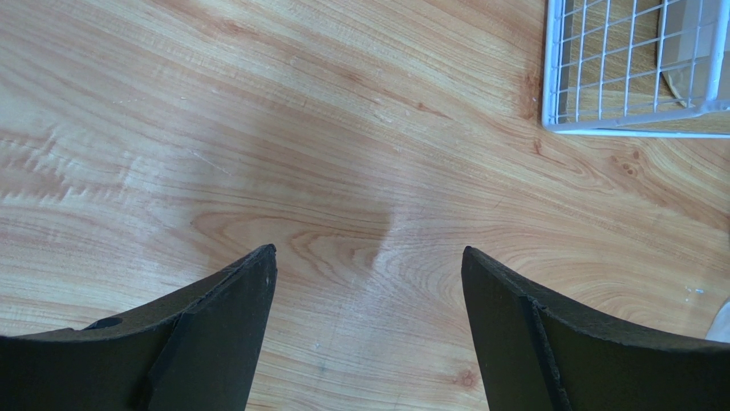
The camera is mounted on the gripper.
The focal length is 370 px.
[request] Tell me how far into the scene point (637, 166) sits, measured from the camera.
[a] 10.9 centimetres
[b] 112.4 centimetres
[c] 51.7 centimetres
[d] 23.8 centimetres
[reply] [d]
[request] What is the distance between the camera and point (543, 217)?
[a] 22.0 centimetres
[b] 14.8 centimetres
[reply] [a]
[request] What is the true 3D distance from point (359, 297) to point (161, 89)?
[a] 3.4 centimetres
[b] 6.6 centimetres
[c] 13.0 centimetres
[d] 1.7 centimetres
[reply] [c]
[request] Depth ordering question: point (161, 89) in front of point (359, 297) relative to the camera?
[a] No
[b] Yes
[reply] [b]
